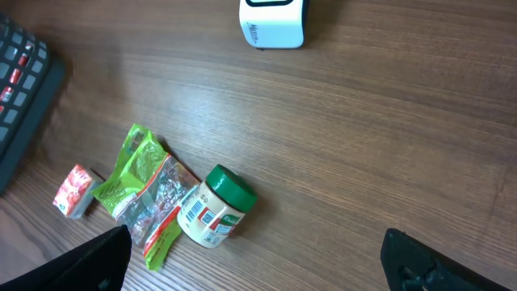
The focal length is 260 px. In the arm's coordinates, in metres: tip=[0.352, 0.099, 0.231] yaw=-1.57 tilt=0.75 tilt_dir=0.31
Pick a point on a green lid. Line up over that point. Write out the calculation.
Green lid: at (232, 189)
Spot straight below the gripper: (312, 226)
Offset right in the image ≈ -0.082 m
Offset up in the image ≈ 0.041 m
Image right, in the arm's axes = (cos(yaw), sin(yaw)) = (cos(-1.57), sin(-1.57)) = (0.001, -1.000)
Image up, in the arm's axes = (-sin(yaw), cos(yaw)) = (1.000, 0.001)
Move = offset right · image right + offset up · image up = -0.082 · (0.001, -1.000) + 0.041 · (1.000, 0.001) = (0.041, 0.082) m
Goal = tip + move = (0.352, 0.099) + (0.041, 0.082) = (0.393, 0.181) m
Distance to move = √(0.041² + 0.082²) = 0.092 m
Lined up already (within 0.02 m)? 0.092 ≥ 0.02, so no
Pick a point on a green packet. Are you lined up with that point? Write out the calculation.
Green packet: at (148, 186)
Spot straight below the gripper: (312, 226)
Offset right in the image ≈ -0.234 m
Offset up in the image ≈ 0.054 m
Image right, in the arm's axes = (cos(yaw), sin(yaw)) = (cos(-1.57), sin(-1.57)) = (0.001, -1.000)
Image up, in the arm's axes = (-sin(yaw), cos(yaw)) = (1.000, 0.001)
Move = offset right · image right + offset up · image up = -0.234 · (0.001, -1.000) + 0.054 · (1.000, 0.001) = (0.054, 0.234) m
Goal = tip + move = (0.352, 0.099) + (0.054, 0.234) = (0.406, 0.333) m
Distance to move = √(0.054² + 0.234²) = 0.240 m
Lined up (within 0.02 m)? 0.240 ≥ 0.02, so no
